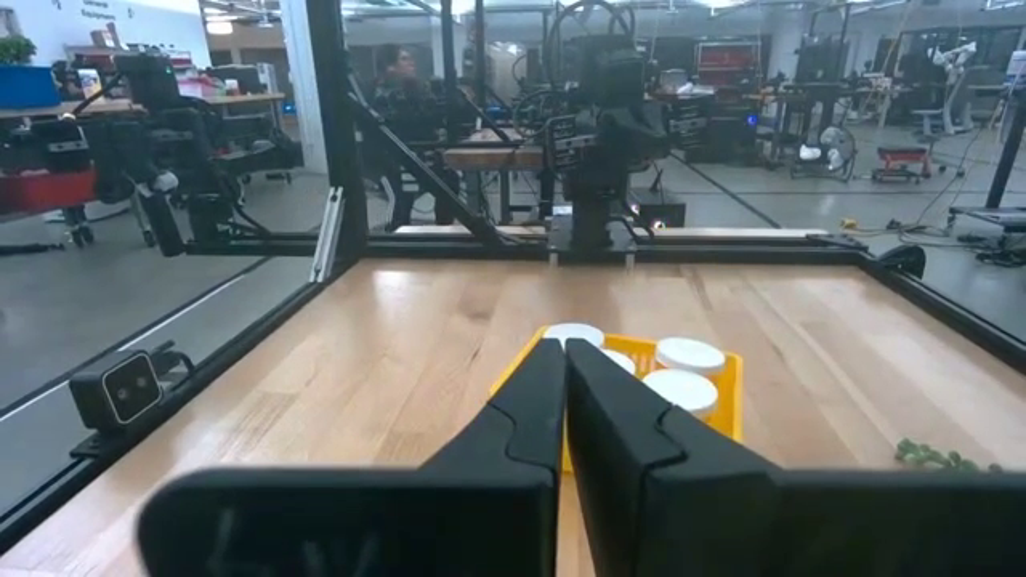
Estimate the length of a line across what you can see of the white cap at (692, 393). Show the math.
Actual size ≈ 4.3 cm
Endpoints: (653, 372), (715, 405)
Apparent size = sqrt((715 - 653)^2 + (405 - 372)^2) = 70 px
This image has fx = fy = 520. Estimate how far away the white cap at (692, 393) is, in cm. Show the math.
Distance from the camera = focal length * actual size / apparent size = 520 * 4.3 / 70 = 31.9 cm
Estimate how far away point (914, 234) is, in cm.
353.8
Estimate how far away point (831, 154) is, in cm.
418.8
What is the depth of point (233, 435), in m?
0.396
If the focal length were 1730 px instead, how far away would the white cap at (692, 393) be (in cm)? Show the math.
Distance from the camera = focal length * actual size / apparent size = 1730 * 4.3 / 70 = 106.3 cm
